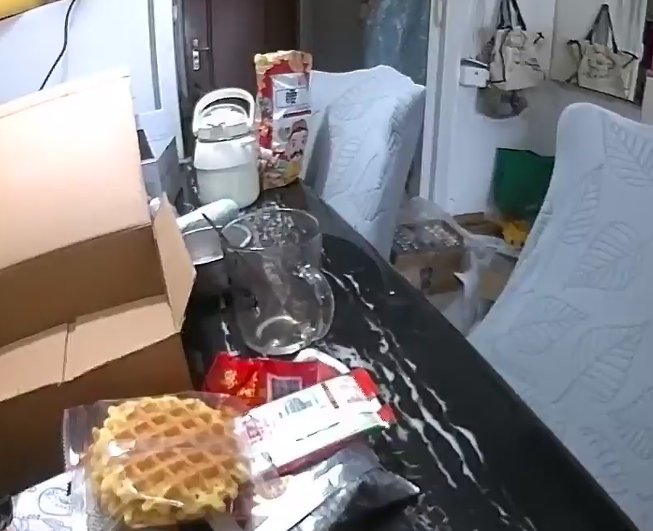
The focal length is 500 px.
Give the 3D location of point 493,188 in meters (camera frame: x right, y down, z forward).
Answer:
(0.790, -0.398, 2.312)

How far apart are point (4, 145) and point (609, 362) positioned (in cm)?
82.3

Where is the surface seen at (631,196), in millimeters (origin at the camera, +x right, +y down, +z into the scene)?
(411, -119, 593)

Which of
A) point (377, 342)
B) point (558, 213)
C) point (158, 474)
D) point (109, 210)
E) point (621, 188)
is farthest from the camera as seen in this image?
point (558, 213)

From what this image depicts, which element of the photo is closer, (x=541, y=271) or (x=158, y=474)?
(x=158, y=474)

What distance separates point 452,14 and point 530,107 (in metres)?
0.613

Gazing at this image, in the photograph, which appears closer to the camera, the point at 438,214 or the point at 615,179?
the point at 615,179

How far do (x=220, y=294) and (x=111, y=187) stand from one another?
0.177 meters

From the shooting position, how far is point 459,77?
1.986m

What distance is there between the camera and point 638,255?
56.8 cm

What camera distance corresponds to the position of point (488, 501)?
28.1cm

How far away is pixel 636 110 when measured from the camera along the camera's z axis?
1.771 metres

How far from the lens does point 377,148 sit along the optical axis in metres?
0.765

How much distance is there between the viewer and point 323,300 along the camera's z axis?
380mm

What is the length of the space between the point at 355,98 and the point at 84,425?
774mm

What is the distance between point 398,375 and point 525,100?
6.934 feet

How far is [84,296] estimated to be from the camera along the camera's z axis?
0.507 m

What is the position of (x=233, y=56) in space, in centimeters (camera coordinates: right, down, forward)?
(-76.4, -170.7, 370.4)

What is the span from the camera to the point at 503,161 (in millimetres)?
2215

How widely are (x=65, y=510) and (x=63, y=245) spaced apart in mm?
333

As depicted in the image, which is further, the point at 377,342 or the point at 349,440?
the point at 377,342

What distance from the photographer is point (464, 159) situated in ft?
7.228

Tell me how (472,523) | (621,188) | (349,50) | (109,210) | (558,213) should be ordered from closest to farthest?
(472,523), (109,210), (621,188), (558,213), (349,50)
